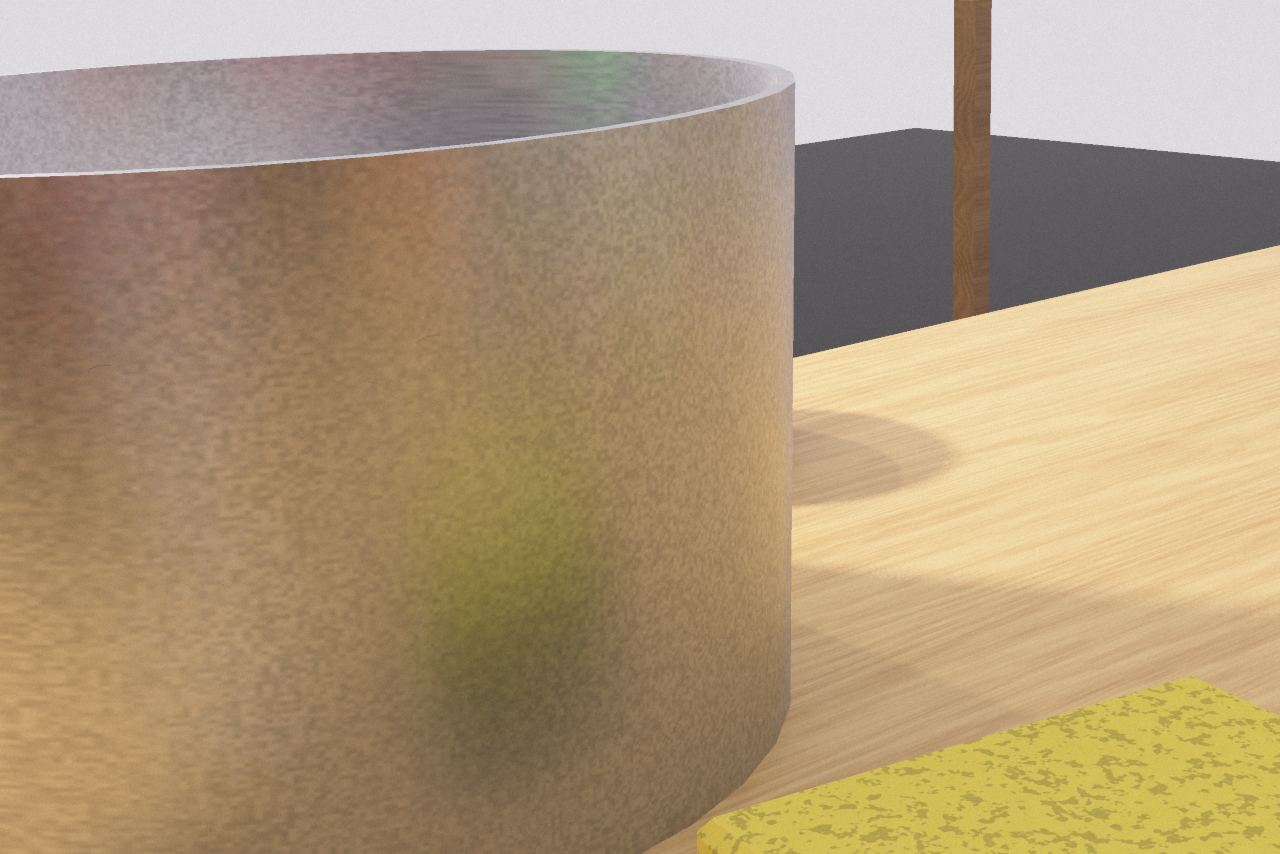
What distance separates pixel x=931, y=779 from the camera? Answer in a sentence. It's about 245 mm away.
Give me the depth of pixel x=1055, y=189. Tell me briefly. Maybe 5063 mm.
What distance is pixel x=277, y=798 from the camera at? Tell me briefly. About 268 mm.
